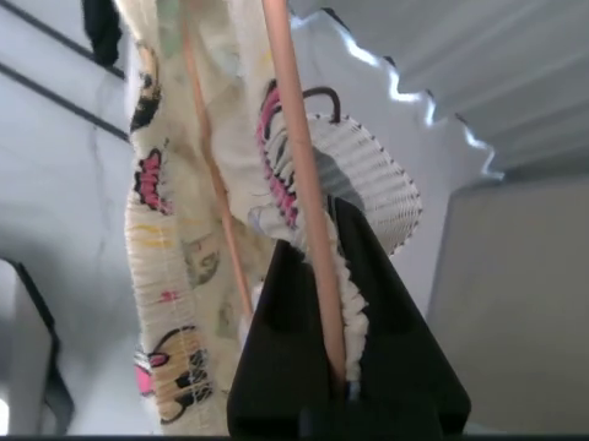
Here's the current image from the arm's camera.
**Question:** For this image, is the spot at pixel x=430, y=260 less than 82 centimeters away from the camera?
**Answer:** No.

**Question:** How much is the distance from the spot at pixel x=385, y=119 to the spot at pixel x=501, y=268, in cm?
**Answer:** I get 63.5 centimeters.

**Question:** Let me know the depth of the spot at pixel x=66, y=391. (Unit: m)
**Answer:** The camera is 0.696 meters from the spot at pixel x=66, y=391.

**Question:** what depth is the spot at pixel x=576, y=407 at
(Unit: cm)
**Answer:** About 95.3 centimeters from the camera.

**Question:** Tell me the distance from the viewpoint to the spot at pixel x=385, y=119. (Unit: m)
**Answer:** The camera is 1.427 meters from the spot at pixel x=385, y=119.

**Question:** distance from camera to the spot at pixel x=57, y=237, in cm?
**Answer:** It's about 91.2 centimeters away.

